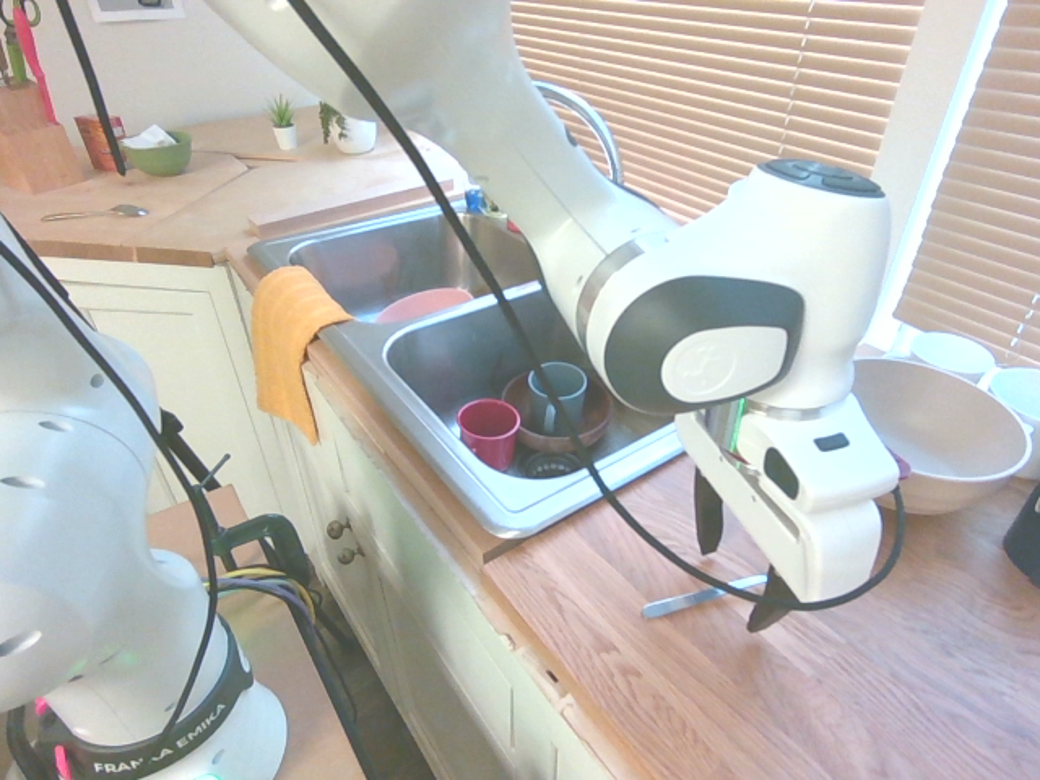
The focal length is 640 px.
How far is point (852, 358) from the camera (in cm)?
37.8
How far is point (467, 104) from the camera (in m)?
0.317
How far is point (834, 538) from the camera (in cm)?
37.4
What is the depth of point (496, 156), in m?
0.364
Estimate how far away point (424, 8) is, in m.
0.217
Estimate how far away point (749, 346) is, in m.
0.326
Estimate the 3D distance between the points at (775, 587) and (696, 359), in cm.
21.8
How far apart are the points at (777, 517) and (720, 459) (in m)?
0.072
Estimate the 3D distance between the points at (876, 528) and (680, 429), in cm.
18.7
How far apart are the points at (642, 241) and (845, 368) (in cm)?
14.5
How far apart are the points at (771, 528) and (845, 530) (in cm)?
6.1
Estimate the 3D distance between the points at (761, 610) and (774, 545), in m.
0.077
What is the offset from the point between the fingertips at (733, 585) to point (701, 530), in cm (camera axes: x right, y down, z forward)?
-2.3, -4.3, 1.7
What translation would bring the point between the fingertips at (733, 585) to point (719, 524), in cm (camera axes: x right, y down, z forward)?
-0.8, -4.9, 1.5
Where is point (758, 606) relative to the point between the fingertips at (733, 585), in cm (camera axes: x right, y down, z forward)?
-0.1, -0.2, -5.7
